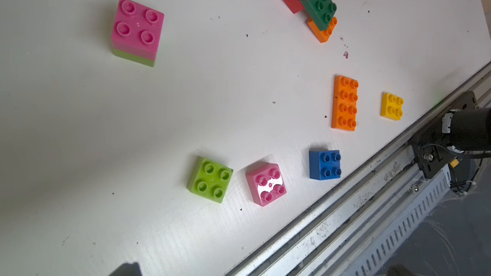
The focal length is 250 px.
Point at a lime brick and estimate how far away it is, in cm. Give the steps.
Location: (210, 180)
Edge pixels: (192, 172), (227, 186)
Span in pixels = √((227 − 192)² + (186 − 172)²) = 38 px
Physical span ≈ 3.5 cm
Depth = focal length × physical span ÷ span in pixels = 250 × 3.5 ÷ 38 = 23.0 cm
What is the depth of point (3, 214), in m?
0.18
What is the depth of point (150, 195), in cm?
22.1
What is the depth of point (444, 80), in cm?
43.1
